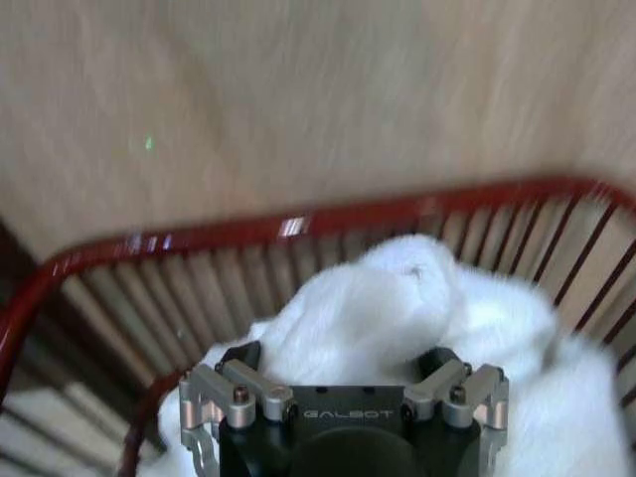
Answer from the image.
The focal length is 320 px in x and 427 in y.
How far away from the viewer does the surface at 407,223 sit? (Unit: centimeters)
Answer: About 22.0 centimeters
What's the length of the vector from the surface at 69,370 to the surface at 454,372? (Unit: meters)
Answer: About 0.273 meters
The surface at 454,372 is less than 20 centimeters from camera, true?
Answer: Yes
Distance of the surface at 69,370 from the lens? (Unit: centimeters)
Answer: About 24.1 centimeters
